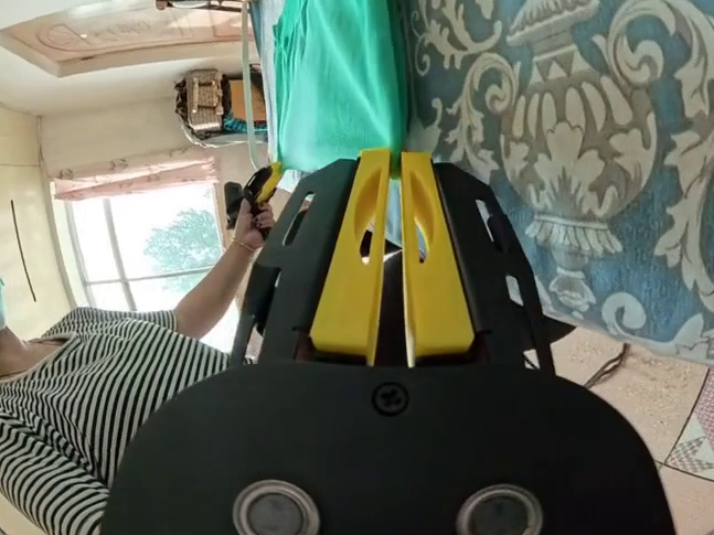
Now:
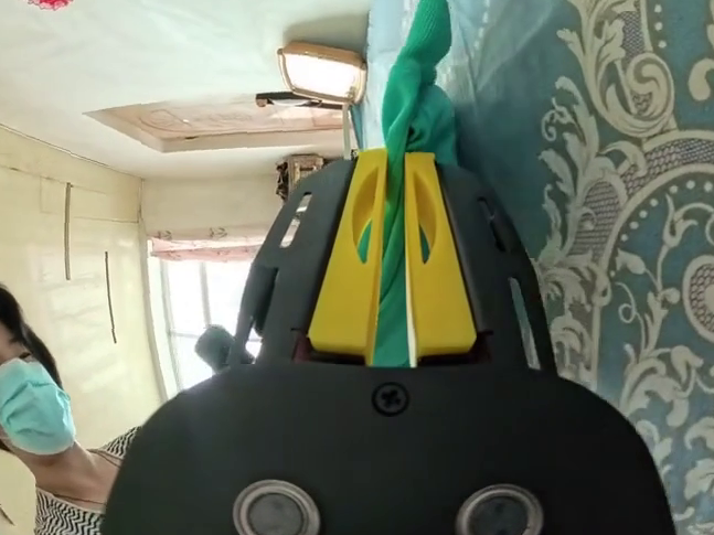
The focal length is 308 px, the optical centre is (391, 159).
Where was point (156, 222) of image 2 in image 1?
[56, 161]
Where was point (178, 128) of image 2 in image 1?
[75, 46]
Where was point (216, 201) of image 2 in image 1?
[115, 130]
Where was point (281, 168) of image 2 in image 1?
[180, 86]
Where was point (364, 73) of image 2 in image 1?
out of view
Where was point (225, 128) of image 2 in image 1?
[123, 43]
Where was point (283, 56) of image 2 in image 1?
out of view
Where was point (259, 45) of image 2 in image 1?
out of view
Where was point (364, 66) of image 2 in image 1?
out of view
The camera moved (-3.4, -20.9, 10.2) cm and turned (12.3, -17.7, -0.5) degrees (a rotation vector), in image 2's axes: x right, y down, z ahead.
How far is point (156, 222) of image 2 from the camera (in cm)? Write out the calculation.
In image 1: (56, 161)
Lens distortion: too large to triangulate
Depth ~ 343.5 cm
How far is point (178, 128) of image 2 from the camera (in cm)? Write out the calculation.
In image 1: (75, 46)
Lens distortion: too large to triangulate
Depth ~ 230.2 cm
